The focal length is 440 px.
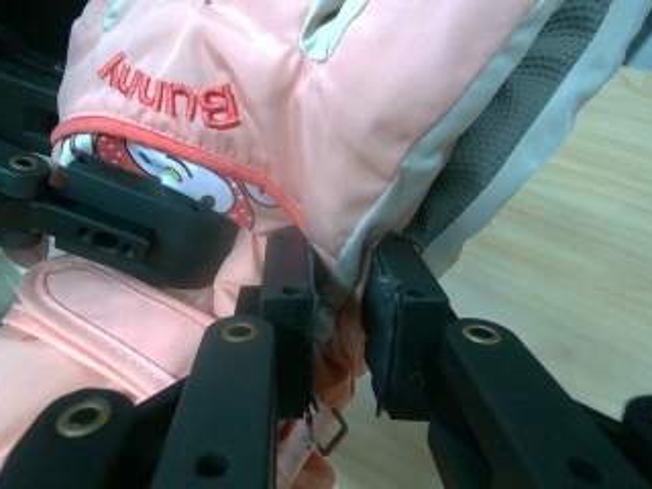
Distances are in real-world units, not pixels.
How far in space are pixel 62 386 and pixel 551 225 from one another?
29.0 centimetres

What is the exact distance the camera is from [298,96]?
3.47 inches

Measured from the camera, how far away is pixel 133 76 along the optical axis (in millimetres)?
92

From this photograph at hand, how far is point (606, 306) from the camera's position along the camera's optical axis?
258 millimetres

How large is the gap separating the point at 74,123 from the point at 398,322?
0.261ft

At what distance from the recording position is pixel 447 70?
73mm

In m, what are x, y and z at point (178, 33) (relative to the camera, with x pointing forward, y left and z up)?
(0.090, 0.031, 0.044)

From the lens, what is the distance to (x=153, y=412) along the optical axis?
5.8 centimetres

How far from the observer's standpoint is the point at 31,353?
0.096m

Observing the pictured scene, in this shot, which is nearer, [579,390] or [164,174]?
[164,174]

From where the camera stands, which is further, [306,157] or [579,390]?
[579,390]

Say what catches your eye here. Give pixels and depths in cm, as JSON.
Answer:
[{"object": "pink glove", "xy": [298, 123], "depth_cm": 8.9}]

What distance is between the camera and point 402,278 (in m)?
0.082

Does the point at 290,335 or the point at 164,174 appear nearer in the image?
the point at 290,335

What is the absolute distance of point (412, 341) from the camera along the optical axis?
78 millimetres

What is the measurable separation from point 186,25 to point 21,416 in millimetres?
90

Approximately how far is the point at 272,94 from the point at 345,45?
17 millimetres

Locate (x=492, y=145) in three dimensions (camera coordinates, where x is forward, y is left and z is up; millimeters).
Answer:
(105, -38, 23)
